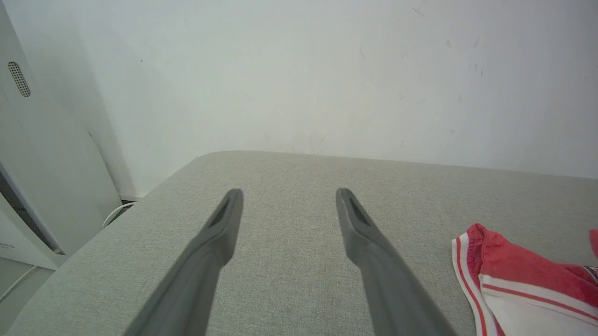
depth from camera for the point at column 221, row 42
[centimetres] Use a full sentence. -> The camera is separated from the point at column 221, row 42 by 62.4 centimetres.
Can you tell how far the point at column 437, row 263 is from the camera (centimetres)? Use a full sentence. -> Measured from the camera, the point at column 437, row 263 is 25.4 centimetres away.
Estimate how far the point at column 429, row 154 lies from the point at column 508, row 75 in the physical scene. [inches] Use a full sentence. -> A string stretched from the point at column 508, row 75 to the point at column 429, row 154 would measure 10.4 inches.
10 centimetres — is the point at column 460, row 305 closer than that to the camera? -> No
